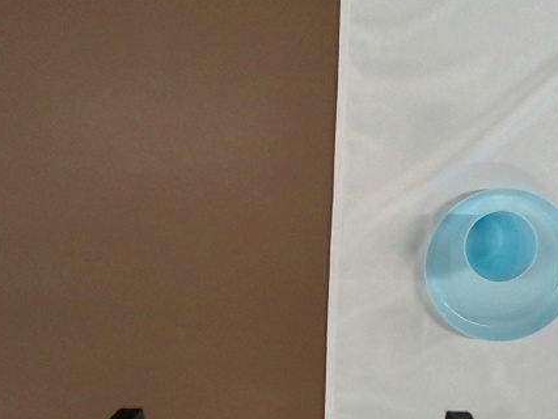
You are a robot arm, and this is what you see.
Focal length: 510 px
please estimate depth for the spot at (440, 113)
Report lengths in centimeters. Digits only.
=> 59.0
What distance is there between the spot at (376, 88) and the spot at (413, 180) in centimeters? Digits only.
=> 11.5
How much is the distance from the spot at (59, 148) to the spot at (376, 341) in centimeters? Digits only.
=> 44.9
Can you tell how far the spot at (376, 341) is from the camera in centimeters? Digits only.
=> 61.5
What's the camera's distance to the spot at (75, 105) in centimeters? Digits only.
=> 63.2
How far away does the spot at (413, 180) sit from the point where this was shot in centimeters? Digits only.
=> 59.8
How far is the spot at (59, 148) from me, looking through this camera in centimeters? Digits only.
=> 63.8
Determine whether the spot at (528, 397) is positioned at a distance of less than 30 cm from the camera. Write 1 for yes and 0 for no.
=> 0
